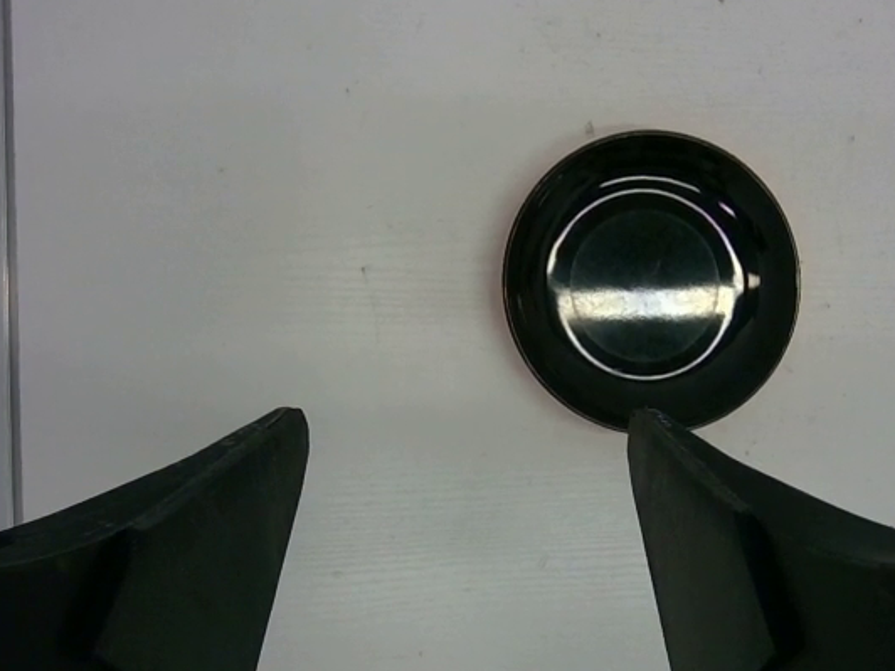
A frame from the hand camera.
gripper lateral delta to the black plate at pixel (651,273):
Right: 8.7cm
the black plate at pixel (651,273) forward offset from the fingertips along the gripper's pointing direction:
15.8cm
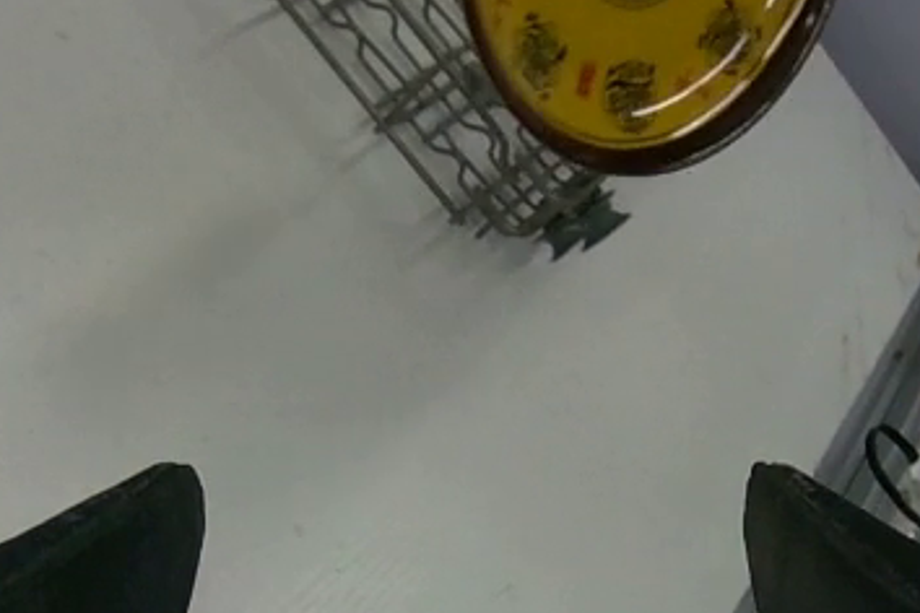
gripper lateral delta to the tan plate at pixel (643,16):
Right: 4.7cm
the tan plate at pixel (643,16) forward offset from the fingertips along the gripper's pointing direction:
19.9cm
